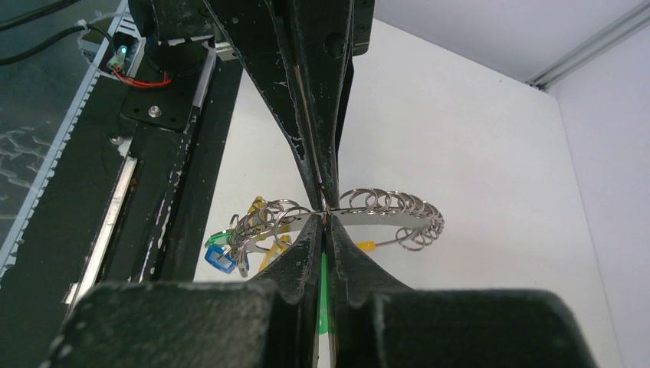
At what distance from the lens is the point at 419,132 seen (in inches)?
22.14

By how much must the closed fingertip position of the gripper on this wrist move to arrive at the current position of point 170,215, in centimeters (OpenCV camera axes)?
(-17.3, 1.8, 21.6)

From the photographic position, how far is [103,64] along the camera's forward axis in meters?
0.39

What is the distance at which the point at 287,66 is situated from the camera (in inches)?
4.83

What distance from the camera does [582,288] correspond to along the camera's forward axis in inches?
22.74

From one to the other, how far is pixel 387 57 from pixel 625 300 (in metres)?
0.60

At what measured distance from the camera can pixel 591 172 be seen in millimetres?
665

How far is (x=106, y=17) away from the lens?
414 millimetres

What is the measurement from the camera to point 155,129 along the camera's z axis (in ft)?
1.28

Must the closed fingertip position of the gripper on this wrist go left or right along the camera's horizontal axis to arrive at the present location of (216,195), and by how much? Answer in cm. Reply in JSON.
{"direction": "left", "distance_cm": 13.1}

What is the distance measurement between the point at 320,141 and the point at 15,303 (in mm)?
332

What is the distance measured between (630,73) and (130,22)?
2.869ft

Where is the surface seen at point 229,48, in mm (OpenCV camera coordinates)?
(-51, -71, 171)

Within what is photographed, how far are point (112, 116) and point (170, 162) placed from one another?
81 millimetres

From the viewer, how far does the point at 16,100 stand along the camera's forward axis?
344mm

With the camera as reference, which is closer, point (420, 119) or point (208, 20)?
point (208, 20)

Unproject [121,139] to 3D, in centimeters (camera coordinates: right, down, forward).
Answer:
(-23.2, -5.0, 36.7)

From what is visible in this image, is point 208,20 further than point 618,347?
No

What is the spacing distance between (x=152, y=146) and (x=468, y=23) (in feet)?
2.15

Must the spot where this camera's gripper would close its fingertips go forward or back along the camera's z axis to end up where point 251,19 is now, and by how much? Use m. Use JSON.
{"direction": "back", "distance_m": 0.041}

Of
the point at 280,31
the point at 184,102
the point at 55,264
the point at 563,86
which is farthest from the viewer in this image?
the point at 563,86

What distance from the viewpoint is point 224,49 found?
0.17 m

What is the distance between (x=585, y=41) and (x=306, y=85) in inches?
33.56

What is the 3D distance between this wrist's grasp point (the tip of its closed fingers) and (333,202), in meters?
0.02

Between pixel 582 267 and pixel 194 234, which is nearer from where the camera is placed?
pixel 194 234

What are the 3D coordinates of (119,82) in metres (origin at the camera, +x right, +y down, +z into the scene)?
(-0.248, -0.121, 0.389)

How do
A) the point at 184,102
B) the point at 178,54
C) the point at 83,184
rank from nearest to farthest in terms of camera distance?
the point at 83,184
the point at 178,54
the point at 184,102
